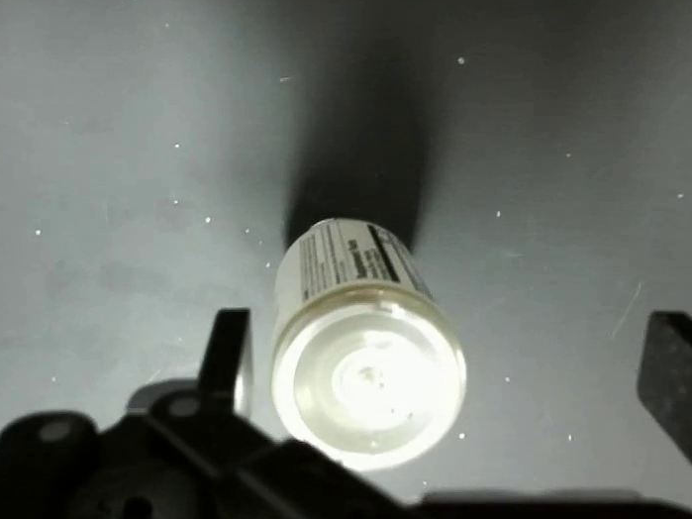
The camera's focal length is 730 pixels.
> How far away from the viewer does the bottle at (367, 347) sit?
The camera is 18 centimeters from the bottle at (367, 347).
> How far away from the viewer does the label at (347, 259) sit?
The camera is 21 centimeters from the label at (347, 259).
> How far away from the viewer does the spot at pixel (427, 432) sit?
The camera is 19 centimeters from the spot at pixel (427, 432).
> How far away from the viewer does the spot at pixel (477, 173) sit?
The camera is 28 centimeters from the spot at pixel (477, 173).
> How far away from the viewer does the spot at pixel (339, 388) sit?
The camera is 18 centimeters from the spot at pixel (339, 388).
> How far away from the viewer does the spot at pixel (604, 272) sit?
The camera is 29 centimeters from the spot at pixel (604, 272).
